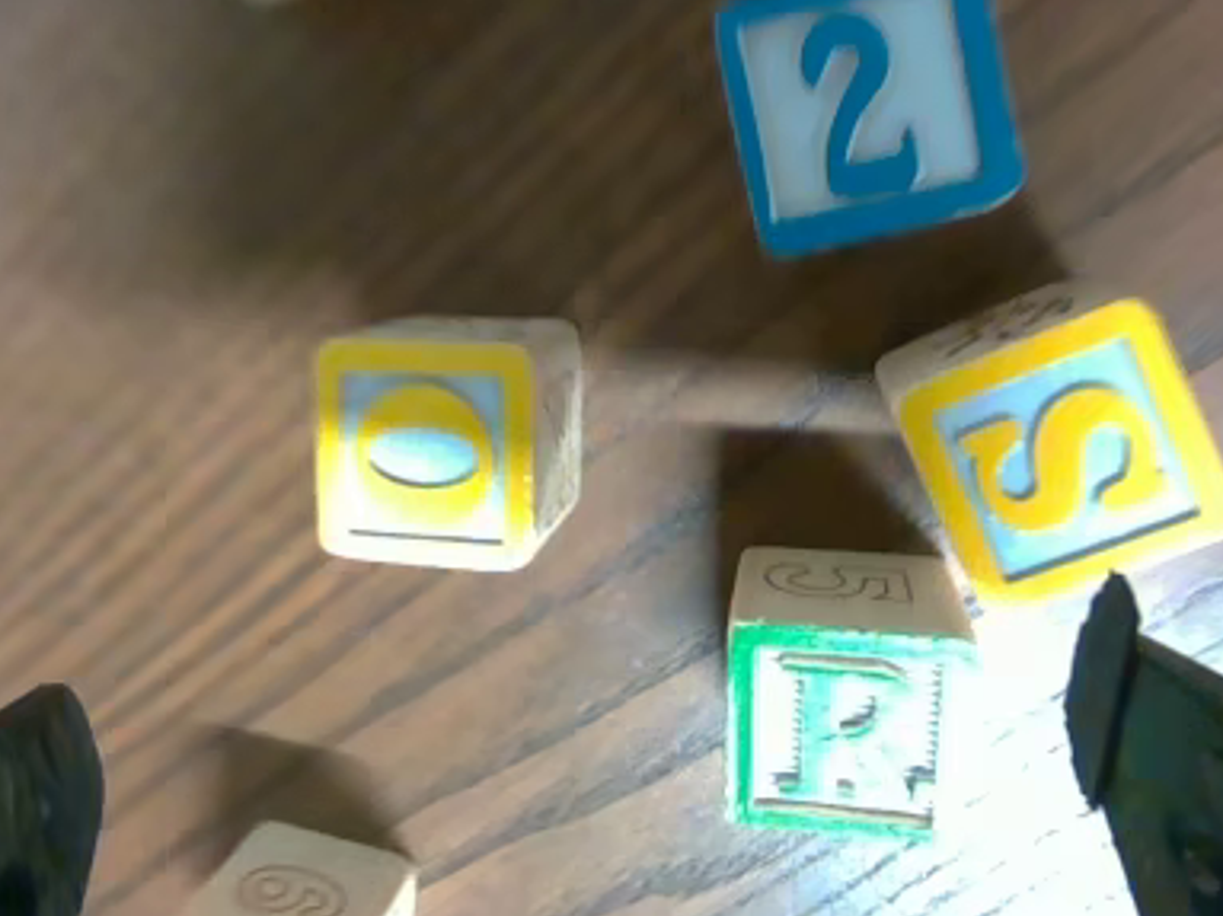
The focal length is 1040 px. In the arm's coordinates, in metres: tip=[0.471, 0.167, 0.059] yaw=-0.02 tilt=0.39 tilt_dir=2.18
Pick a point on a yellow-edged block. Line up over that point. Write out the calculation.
Yellow-edged block: pixel (1039, 397)
Where the gripper would land: (669, 554)
Offset right in the image ≈ 0.045 m
Offset up in the image ≈ 0.031 m
Image right, in the arm's axes = (cos(yaw), sin(yaw)) = (cos(-0.02), sin(-0.02)) = (1.000, -0.020)
Image up, in the arm's axes = (-sin(yaw), cos(yaw)) = (0.020, 1.000)
Move = offset right * image right + offset up * image up = 0.045 * (1.000, -0.020) + 0.031 * (0.020, 1.000) = (0.046, 0.030) m
New position = tip + move = (0.471, 0.167) + (0.046, 0.030) = (0.517, 0.197) m
Length of the move = sqrt(0.046^2 + 0.030^2) = 0.055 m
Lined up before moving (within 0.02 m)? 0.055 >= 0.02, so no
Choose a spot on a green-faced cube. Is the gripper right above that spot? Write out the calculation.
Green-faced cube: pixel (854, 655)
Where the gripper would land: (669, 554)
Offset right in the image ≈ 0.027 m
Offset up in the image ≈ -0.001 m
Image right, in the arm's axes = (cos(yaw), sin(yaw)) = (cos(-0.02), sin(-0.02)) = (1.000, -0.020)
Image up, in the arm's axes = (-sin(yaw), cos(yaw)) = (0.020, 1.000)
Move = offset right * image right + offset up * image up = 0.027 * (1.000, -0.020) + (-0.001) * (0.020, 1.000) = (0.027, -0.002) m
New position = tip + move = (0.471, 0.167) + (0.027, -0.002) = (0.498, 0.165) m
Length of the move = sqrt(0.027^2 + (-0.002)^2) = 0.027 m
Lined up (within 0.02 m)? 0.027 >= 0.02, so no
